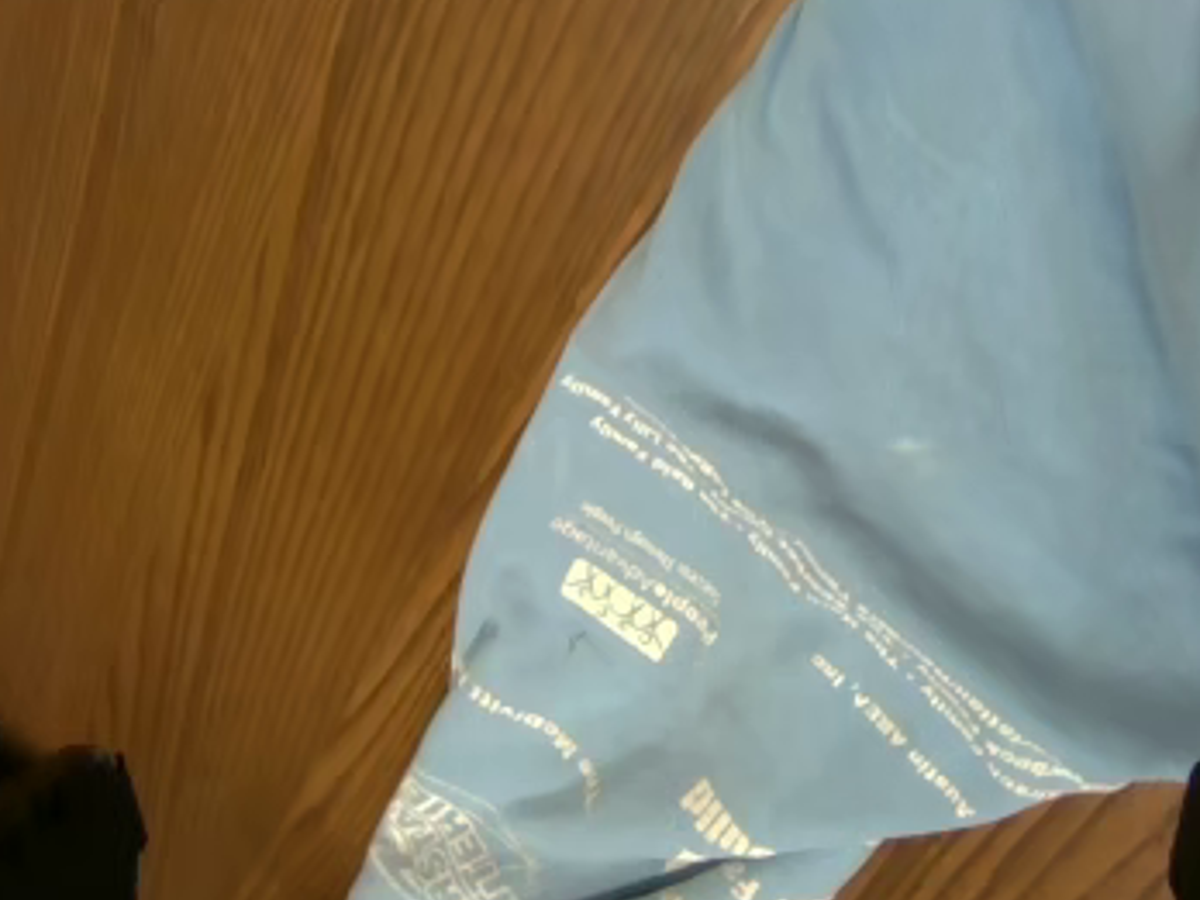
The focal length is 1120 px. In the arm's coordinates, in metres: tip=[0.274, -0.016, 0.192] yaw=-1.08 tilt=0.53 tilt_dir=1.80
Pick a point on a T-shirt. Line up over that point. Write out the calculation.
T-shirt: at (1008, 405)
Going straight down, the gripper lands at: (1086, 328)
Gap right in the picture ≈ -0.016 m
Gap up in the picture ≈ -0.022 m
Picture right, in the arm's axes = (cos(yaw), sin(yaw)) = (cos(-1.08), sin(-1.08)) = (0.471, -0.882)
Picture up, in the arm's axes = (-sin(yaw), cos(yaw)) = (0.882, 0.471)
Move = gap right × picture right + gap up × picture up = -0.016 × (0.471, -0.882) + (-0.022) × (0.882, 0.471) = (-0.027, 0.004) m
Goal = tip + move = (0.274, -0.016) + (-0.027, 0.004) = (0.247, -0.012) m
Length of the move = √((-0.027)² + 0.004²) = 0.027 m
Lined up before the move (within 0.02 m)? 0.027 ≥ 0.02, so no
